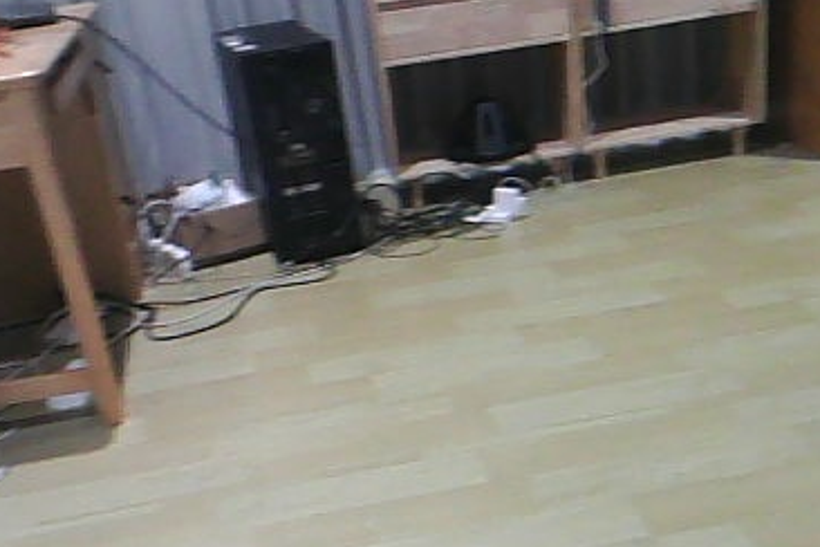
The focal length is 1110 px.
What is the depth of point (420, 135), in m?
3.67
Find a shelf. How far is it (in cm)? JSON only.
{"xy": [563, 12], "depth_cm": 321.9}
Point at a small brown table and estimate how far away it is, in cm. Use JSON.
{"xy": [3, 77], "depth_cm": 203.5}
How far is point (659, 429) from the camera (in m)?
2.02
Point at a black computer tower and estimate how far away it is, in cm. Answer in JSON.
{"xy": [287, 137], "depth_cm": 294.8}
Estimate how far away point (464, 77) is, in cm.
360.7
